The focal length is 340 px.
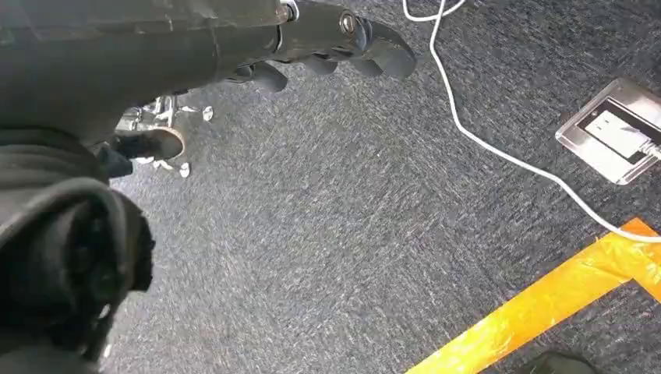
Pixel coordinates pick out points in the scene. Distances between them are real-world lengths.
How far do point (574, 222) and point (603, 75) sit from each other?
216mm

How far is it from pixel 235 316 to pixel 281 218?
306 millimetres

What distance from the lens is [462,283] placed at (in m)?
0.559

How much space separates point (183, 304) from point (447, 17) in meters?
1.039

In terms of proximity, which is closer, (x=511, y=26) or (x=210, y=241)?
(x=511, y=26)

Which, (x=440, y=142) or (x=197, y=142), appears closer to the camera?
(x=440, y=142)

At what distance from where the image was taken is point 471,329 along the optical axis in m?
0.544

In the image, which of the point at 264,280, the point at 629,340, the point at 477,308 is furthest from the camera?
the point at 264,280

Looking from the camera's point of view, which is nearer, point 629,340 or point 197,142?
point 629,340

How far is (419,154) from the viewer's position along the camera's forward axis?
62.9 cm

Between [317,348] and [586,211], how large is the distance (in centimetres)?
56.8

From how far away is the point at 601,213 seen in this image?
18.01 inches

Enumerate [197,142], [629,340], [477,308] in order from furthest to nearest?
[197,142]
[477,308]
[629,340]

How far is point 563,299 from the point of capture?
47.4 cm

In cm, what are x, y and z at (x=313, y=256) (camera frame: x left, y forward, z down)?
(5.1, 75.0, 15.3)

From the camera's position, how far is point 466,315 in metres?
0.550

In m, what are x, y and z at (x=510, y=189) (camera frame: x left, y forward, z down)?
(-0.279, 0.530, 0.002)

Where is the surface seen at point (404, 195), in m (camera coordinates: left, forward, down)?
(-0.129, 0.639, 0.014)

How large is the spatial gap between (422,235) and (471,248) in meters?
0.088

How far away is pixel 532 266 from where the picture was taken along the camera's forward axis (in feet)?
1.641

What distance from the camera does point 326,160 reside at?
0.758m

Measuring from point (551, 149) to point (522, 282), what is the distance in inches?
8.14

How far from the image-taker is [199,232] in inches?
39.61
